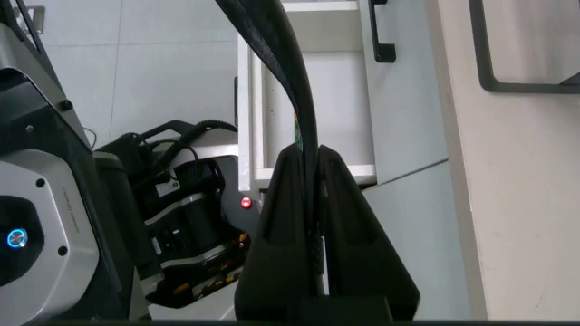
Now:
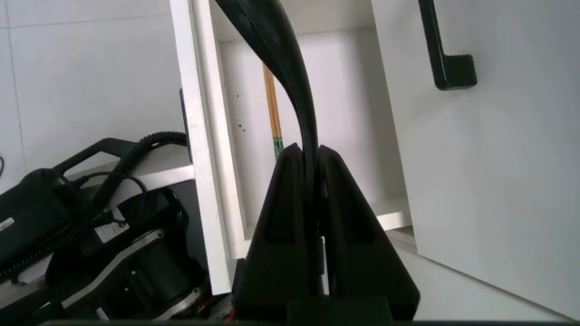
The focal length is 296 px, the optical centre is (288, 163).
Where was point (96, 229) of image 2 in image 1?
[156, 185]
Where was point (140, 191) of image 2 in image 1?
[193, 158]
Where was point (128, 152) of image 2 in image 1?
[187, 131]
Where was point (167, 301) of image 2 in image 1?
[200, 248]
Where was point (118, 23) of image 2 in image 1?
[193, 45]
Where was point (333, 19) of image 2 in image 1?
[344, 40]
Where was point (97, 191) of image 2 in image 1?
[163, 154]
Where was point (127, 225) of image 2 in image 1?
[178, 186]
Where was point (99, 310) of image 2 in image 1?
[154, 239]
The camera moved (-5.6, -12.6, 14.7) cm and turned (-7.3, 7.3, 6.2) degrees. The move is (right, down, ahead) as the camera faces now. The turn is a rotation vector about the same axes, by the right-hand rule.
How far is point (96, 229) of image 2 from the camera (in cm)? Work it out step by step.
Match in image 1: (156, 185)
Lens distortion: small
Corrected for the turn = (156, 185) rotated by (7.3, -7.3, -6.2) degrees = (110, 165)
Disparity in y = 165 - 229 = -64 px
Pixels from centre = 165 - 163 = 2 px
Depth = (focal length * move down - pixels from centre * move ahead) / disparity = (296 * (-12.6) - 2 * 14.7) / (-64) = (-3729.6 - 29.4) / (-64) = -3759 / (-64) = 58.7 cm
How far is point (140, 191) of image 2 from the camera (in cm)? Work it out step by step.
Match in image 1: (193, 158)
Lens distortion: small
Corrected for the turn = (193, 158) rotated by (7.3, -7.3, -6.2) degrees = (146, 132)
Disparity in y = 132 - 191 = -59 px
Pixels from centre = 132 - 163 = -31 px
Depth = (focal length * move down - pixels from centre * move ahead) / disparity = (296 * (-12.6) - (-31) * 14.7) / (-59) = (-3729.6 - (-455.7)) / (-59) = -3273.9 / (-59) = 55.5 cm
